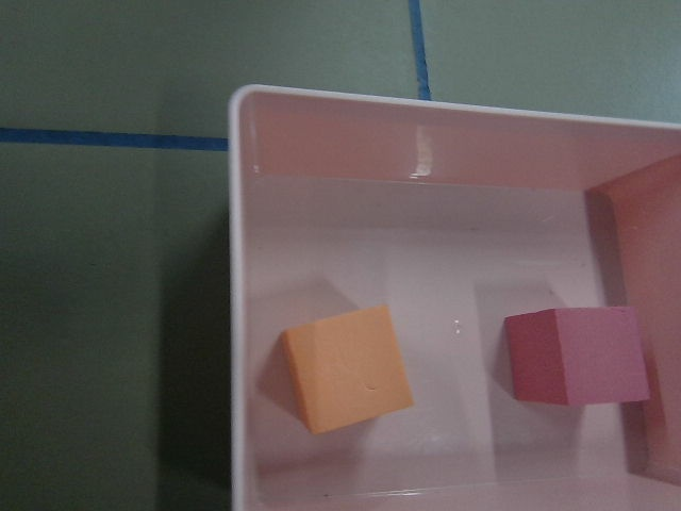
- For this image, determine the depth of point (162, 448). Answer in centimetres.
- That's 31 centimetres.
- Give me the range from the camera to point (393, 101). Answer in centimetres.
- I'd estimate 28 centimetres.
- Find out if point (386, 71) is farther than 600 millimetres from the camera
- No
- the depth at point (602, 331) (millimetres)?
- I'd estimate 322 millimetres.
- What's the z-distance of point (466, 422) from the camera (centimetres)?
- Around 35 centimetres.
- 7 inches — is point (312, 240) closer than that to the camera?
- No
